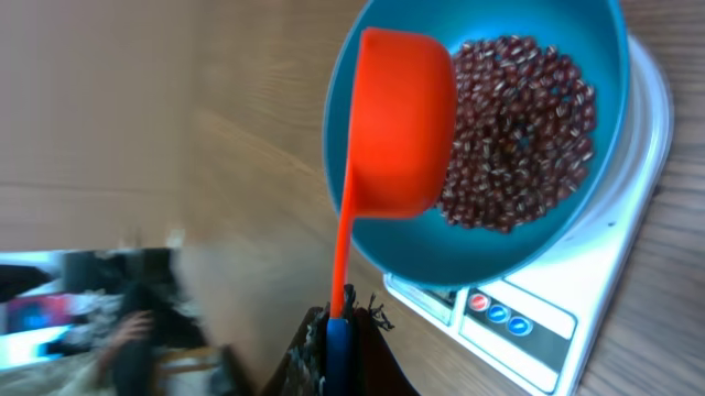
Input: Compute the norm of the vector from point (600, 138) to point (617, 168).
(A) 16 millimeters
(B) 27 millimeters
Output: A
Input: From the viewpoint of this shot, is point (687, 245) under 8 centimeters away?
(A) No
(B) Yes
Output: A
